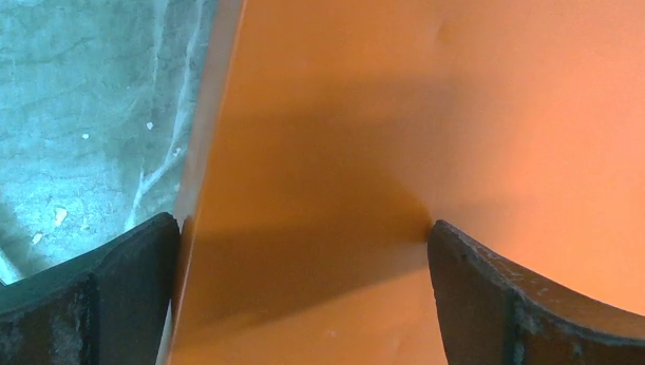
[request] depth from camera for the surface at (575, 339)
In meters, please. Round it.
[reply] The camera sees the surface at (575, 339) at a depth of 0.06 m.
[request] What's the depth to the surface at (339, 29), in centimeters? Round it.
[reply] Relative to the camera, the surface at (339, 29) sits at a depth of 12 cm.
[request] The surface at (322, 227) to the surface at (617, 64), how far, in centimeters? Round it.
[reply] A straight line from the surface at (322, 227) to the surface at (617, 64) would be 11 cm long.
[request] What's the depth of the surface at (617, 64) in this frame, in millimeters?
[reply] The camera sees the surface at (617, 64) at a depth of 150 mm.
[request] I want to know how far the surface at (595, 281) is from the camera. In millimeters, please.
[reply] The z-distance from the camera to the surface at (595, 281) is 178 mm.
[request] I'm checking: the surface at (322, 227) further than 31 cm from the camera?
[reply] No.
